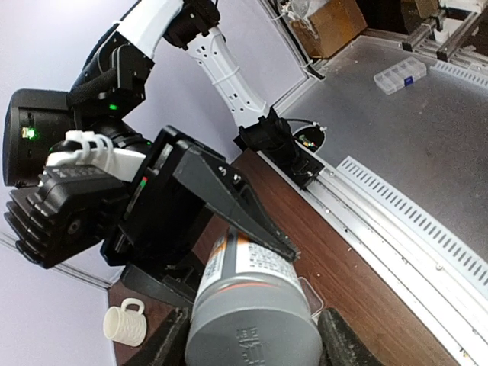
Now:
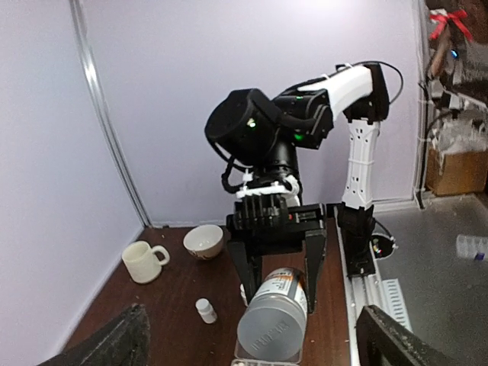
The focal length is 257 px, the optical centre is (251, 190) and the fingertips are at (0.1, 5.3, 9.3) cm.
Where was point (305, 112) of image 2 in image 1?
[99, 70]
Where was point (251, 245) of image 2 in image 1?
[151, 256]
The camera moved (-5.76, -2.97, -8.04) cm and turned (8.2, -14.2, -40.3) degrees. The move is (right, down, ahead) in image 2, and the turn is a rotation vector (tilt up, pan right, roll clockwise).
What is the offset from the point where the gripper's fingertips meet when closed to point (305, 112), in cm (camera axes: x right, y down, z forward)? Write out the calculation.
In image 1: (99, 70)
Lens distortion: too large to triangulate
Depth ≈ 29.4 cm
Right of the camera ≈ 6.5 cm
Down from the camera ≈ -9.4 cm
From the fingertips = (right, down, depth) - fingertips = (6.5, -9.4, 29.4) - (0.1, 5.3, 9.3) = (6.4, -14.7, 20.1) cm
If I closed now, would that point be between the fingertips? no
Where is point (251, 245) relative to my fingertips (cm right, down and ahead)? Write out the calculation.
In image 1: (151, 256)
Lens distortion: too large to triangulate
Depth ≈ 26.2 cm
Right of the camera = (x - centre x) * depth / focal length = (251 - 251) * 26.2 / 257 = 0.0 cm
Down from the camera = (y - centre y) * depth / focal length = (245 - 190) * 26.2 / 257 = 5.6 cm
From the fingertips = (right, down, depth) - fingertips = (0.0, 5.6, 26.2) - (0.1, 5.3, 9.3) = (-0.1, 0.3, 16.9) cm
If I closed now, would that point be between the fingertips? no
